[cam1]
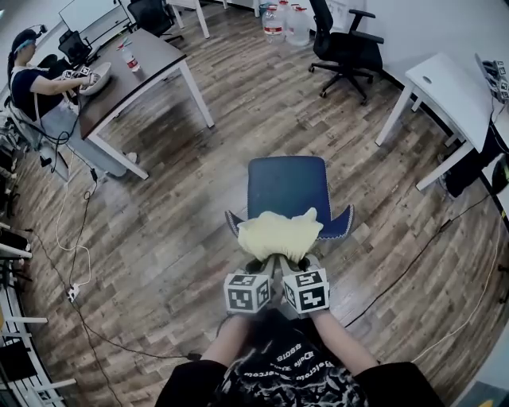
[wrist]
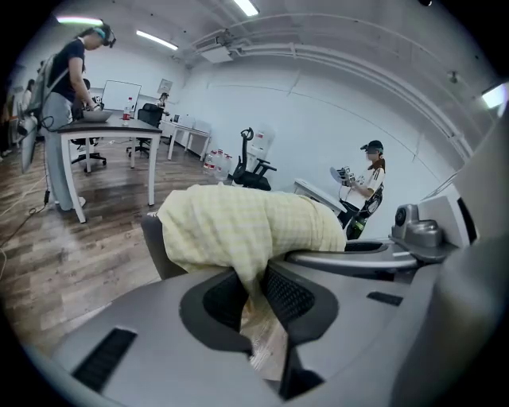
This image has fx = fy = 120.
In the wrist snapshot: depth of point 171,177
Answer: 5.3 feet
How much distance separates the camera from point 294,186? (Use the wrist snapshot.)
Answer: 3.9 feet
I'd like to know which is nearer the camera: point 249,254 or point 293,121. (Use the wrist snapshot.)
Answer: Point 249,254
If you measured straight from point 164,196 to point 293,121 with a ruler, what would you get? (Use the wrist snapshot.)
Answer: 7.4 feet
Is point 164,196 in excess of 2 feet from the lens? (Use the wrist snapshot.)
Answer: Yes
